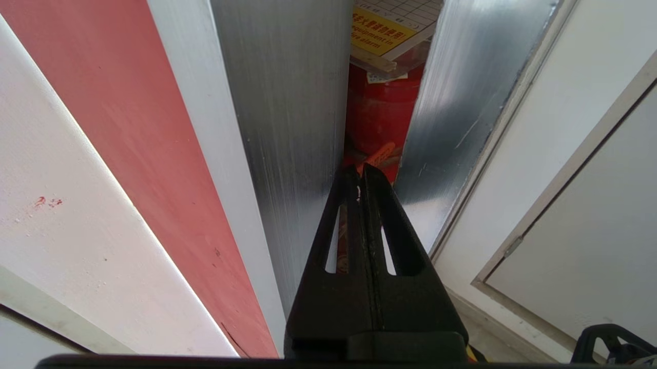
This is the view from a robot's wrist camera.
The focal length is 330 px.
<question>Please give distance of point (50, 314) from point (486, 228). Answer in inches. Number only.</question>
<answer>41.5</answer>
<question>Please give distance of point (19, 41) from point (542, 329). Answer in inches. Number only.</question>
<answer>58.1</answer>
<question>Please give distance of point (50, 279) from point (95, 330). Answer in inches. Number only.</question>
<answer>4.5</answer>
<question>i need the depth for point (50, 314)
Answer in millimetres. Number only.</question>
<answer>292</answer>
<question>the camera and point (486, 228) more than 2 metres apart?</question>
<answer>no</answer>
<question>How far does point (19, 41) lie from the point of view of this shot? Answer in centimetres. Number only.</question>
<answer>18.3</answer>
